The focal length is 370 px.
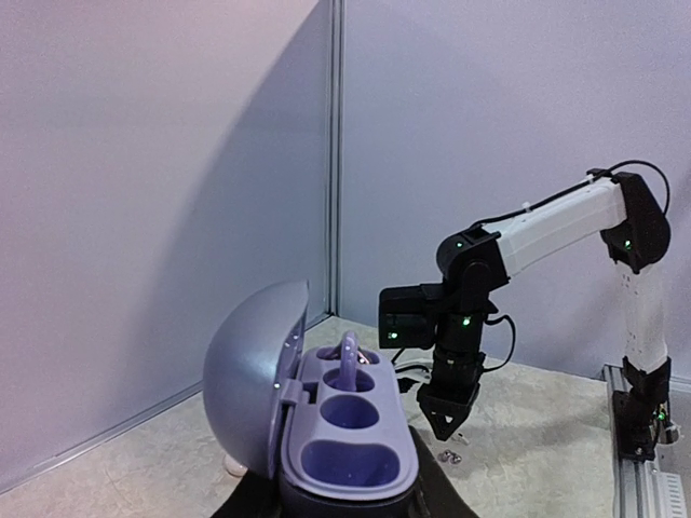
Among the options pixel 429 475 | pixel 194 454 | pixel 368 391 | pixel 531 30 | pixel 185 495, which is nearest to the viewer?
pixel 429 475

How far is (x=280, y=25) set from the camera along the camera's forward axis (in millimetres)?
686

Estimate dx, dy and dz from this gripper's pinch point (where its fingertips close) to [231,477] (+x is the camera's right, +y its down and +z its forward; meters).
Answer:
(-0.154, 0.257, 0.336)

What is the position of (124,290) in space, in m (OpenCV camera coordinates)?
(-0.343, 0.058, 0.509)

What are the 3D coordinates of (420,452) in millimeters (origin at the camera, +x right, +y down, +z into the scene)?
(17, 43, 70)

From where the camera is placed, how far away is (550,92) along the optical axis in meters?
0.628

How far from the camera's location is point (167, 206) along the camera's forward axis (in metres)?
0.559

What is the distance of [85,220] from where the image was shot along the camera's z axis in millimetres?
438

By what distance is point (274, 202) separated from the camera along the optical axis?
0.790 meters

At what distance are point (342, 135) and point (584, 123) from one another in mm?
586

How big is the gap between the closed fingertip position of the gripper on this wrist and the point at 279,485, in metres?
0.033

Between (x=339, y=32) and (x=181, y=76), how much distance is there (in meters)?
0.499

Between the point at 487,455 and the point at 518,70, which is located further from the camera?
the point at 518,70

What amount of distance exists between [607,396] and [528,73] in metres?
0.683

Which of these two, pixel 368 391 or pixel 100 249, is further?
pixel 100 249

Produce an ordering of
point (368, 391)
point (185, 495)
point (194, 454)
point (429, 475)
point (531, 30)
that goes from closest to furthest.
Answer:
1. point (429, 475)
2. point (368, 391)
3. point (185, 495)
4. point (194, 454)
5. point (531, 30)

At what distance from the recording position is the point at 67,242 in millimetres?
417

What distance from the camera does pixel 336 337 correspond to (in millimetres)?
857

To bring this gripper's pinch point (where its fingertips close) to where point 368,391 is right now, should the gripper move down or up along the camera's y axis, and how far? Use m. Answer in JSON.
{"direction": "up", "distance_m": 0.018}

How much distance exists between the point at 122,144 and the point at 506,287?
80.1cm

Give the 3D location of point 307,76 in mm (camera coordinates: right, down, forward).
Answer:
(-83, -421, 800)

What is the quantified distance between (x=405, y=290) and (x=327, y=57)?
70.3 centimetres

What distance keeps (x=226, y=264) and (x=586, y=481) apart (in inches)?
28.79

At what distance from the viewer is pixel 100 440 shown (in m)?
0.448

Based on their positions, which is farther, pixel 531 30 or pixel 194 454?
pixel 531 30

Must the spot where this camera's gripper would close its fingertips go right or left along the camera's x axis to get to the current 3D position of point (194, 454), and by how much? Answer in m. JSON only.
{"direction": "left", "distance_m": 0.220}

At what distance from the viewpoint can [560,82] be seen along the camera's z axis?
2.003ft
